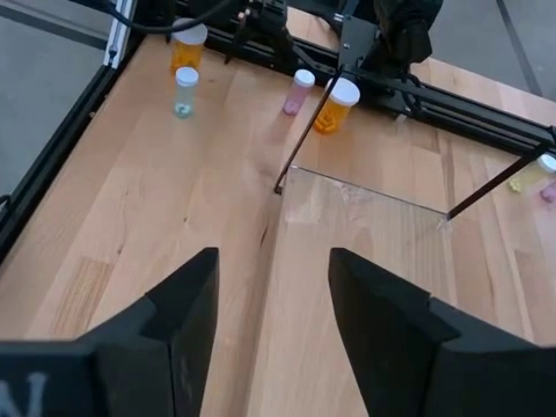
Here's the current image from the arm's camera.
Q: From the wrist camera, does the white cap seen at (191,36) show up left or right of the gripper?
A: Left.
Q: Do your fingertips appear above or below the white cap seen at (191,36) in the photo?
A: Below.
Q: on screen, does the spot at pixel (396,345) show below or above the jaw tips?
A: Below.
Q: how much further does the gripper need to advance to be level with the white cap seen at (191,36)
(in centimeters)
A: 42.3 centimetres.
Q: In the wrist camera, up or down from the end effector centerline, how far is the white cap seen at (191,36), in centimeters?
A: Up 9.0 centimetres.
